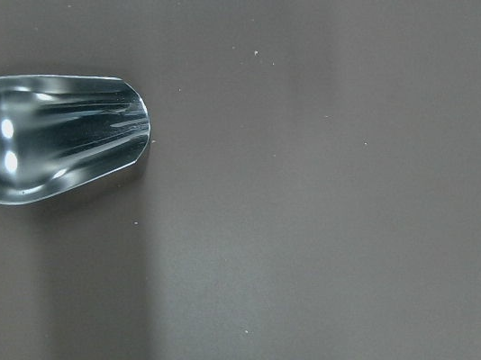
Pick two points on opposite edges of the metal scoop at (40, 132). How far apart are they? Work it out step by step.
Actual size ~ 9.9 cm
Endpoints: (40, 75), (40, 201)
Apparent size = 201 - 75 = 126 px
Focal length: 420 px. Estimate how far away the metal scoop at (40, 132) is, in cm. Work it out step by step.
Depth = focal length * actual size / apparent size = 420 * 9.9 / 126 = 33.0 cm
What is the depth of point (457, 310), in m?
0.360
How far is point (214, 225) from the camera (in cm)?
35.8
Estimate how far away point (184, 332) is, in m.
0.362
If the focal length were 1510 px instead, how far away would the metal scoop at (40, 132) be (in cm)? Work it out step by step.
Depth = focal length * actual size / apparent size = 1510 * 9.9 / 126 = 118.6 cm
